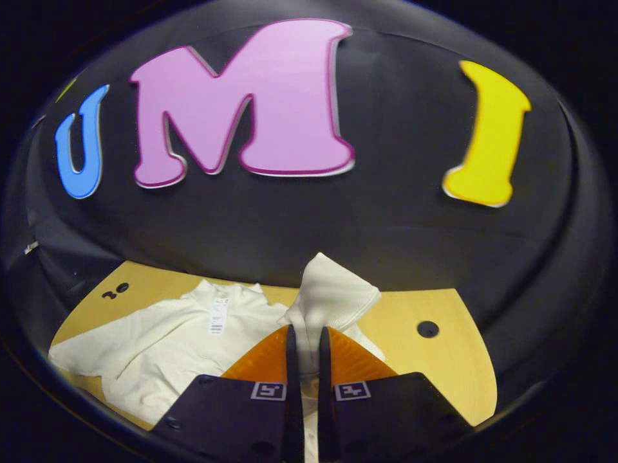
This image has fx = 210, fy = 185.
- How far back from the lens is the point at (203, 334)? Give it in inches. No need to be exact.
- About 13 inches.
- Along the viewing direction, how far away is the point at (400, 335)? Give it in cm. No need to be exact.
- About 35 centimetres.
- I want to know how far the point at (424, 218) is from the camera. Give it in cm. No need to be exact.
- About 33 centimetres.
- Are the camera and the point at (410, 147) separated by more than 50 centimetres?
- Nope.
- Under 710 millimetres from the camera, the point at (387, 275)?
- Yep.
